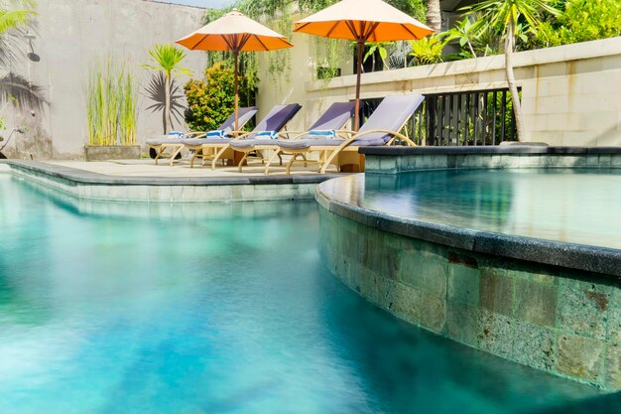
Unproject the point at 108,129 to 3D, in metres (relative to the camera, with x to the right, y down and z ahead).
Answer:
(-4.76, -1.83, 13.59)

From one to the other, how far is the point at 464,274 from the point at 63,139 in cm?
1294

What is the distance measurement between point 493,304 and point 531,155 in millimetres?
5349

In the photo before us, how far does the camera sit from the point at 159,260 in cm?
425

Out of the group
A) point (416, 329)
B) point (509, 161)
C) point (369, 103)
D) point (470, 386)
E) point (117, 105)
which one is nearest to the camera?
point (470, 386)

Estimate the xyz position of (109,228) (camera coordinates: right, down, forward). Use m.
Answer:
(-1.92, 0.21, 5.52)

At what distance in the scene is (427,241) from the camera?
2637mm

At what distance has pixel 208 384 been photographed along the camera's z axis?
2221mm

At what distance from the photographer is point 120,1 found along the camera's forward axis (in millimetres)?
14047

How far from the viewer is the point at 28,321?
2.91 metres

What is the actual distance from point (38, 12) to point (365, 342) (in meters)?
13.3

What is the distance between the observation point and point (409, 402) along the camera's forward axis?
209cm

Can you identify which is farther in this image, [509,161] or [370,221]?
[509,161]

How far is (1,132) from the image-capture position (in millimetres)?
12914

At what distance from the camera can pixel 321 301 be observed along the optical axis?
128 inches

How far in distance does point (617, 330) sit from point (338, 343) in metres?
1.15

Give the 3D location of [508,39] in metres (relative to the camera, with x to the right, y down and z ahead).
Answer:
(2.81, -2.38, 8.19)

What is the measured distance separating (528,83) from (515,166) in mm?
1949

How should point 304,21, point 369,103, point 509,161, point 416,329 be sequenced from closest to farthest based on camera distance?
point 416,329
point 509,161
point 304,21
point 369,103

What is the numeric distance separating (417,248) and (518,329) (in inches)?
23.5

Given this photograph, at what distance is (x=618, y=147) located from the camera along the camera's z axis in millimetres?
7105

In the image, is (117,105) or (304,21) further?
(117,105)

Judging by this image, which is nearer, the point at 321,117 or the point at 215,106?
the point at 321,117
